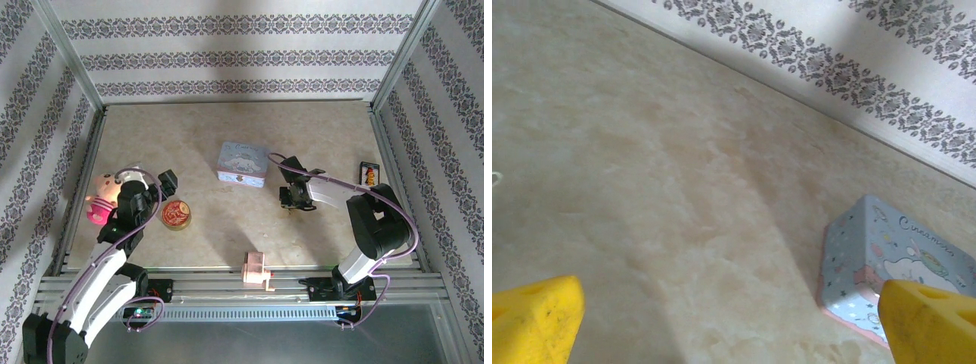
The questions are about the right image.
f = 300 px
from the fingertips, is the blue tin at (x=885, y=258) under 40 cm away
yes
